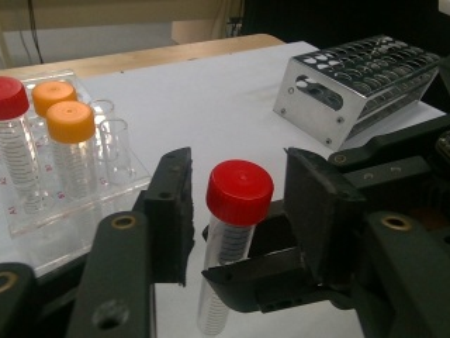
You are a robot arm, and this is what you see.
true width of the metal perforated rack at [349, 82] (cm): 11
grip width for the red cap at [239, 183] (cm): 2
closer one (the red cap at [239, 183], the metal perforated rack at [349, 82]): red cap
